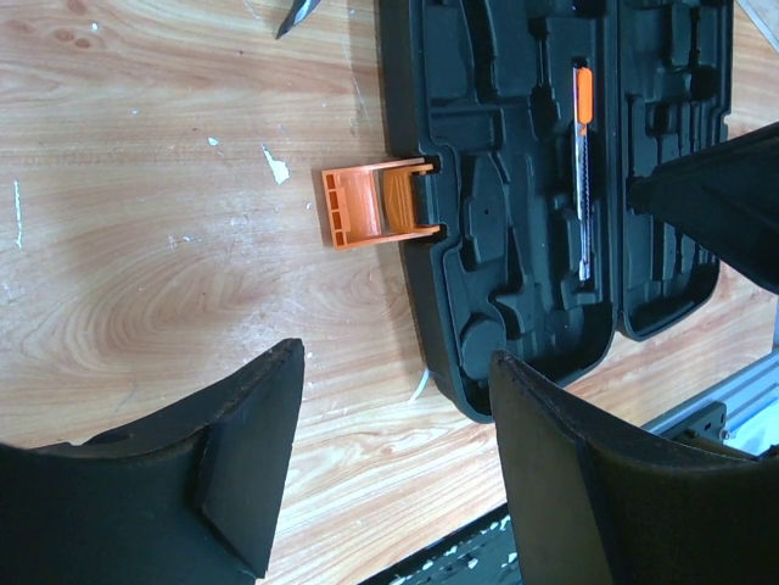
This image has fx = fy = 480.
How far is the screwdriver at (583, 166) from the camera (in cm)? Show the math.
True size ≈ 12.4 cm
Opposite edges: (583, 67), (583, 282)
Size in the image = 282 - 67 = 215 px
Distance from the camera = focal length · true size / size in the image = 480 · 12.4 / 215 = 27.7 cm
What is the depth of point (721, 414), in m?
0.511
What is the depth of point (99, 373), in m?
0.178
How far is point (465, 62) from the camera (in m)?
0.226
